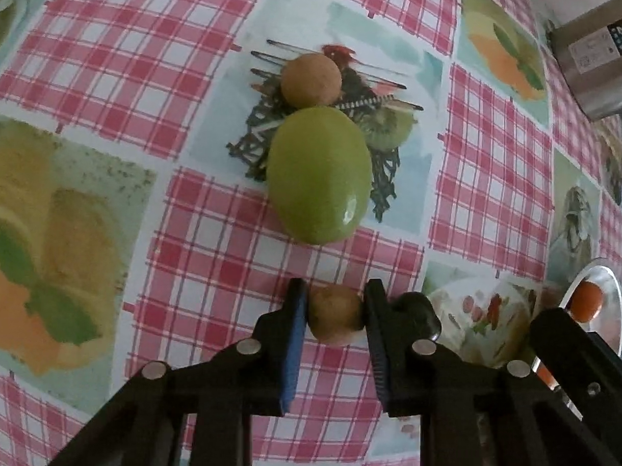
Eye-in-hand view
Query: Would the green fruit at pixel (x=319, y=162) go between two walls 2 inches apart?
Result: Yes.
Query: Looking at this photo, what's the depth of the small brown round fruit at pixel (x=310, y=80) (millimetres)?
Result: 121 millimetres.
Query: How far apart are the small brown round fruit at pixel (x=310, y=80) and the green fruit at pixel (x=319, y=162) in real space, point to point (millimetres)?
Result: 42 millimetres.
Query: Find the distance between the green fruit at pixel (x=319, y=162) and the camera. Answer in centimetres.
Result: 10.1 centimetres.
